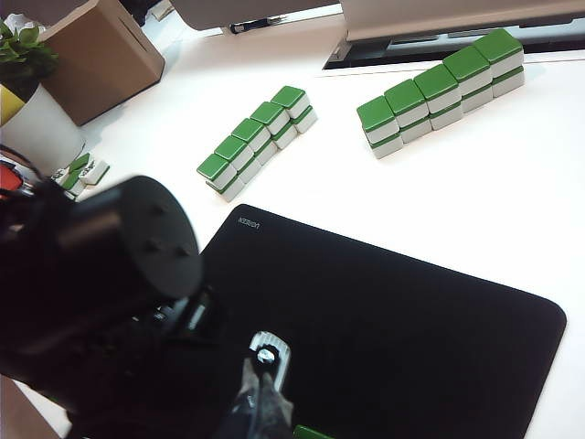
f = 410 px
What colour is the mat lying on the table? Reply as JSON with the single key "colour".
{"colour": "black"}
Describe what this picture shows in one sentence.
A dark gripper reaches over a black mat on a white table, with two rows of stacked green-and-white tiles beyond the mat and a potted plant and a brown box at the upper left.
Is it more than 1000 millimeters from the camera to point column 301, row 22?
No
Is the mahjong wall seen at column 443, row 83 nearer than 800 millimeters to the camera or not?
Yes
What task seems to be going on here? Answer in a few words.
Handling or stacking mahjong tiles
